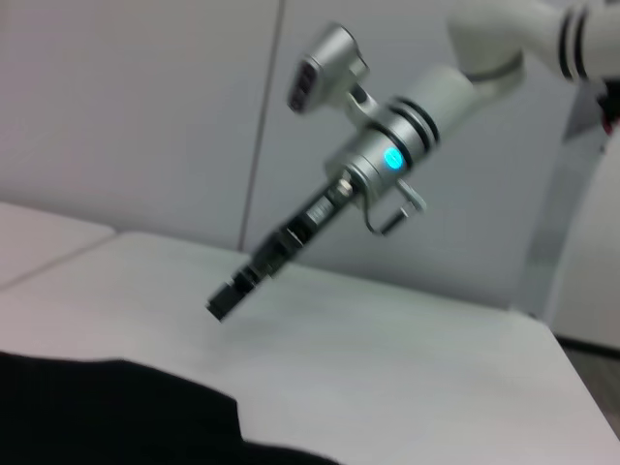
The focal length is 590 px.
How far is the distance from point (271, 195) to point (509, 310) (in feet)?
1.199

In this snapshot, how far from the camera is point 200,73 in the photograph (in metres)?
0.806

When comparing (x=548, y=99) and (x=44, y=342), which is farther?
(x=548, y=99)

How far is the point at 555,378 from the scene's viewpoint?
1.981 ft

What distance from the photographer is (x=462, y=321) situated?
28.43 inches

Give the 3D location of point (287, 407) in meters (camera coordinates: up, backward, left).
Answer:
(-0.134, -0.462, 0.012)

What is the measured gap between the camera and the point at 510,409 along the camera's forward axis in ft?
1.713

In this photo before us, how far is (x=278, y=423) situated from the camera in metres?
0.439

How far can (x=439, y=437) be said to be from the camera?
1.503 ft

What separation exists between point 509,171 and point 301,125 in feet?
0.926

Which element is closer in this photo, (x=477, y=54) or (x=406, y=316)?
(x=477, y=54)

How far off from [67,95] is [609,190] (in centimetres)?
171.7

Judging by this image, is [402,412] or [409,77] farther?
[409,77]

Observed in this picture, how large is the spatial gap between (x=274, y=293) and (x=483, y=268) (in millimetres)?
306

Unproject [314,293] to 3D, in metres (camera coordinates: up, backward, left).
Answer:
(-0.071, -0.727, -0.014)

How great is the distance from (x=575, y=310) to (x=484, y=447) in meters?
1.805

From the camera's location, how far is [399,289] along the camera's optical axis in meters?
0.806

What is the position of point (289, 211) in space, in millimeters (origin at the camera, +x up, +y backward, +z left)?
(34, -838, 20)

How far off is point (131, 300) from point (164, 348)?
10.6 cm

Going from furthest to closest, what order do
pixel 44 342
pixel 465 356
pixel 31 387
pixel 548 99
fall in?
pixel 548 99 → pixel 465 356 → pixel 44 342 → pixel 31 387

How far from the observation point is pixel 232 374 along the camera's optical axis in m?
0.496

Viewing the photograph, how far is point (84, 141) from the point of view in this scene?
0.848 metres

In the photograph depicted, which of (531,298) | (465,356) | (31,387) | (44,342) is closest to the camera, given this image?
(31,387)
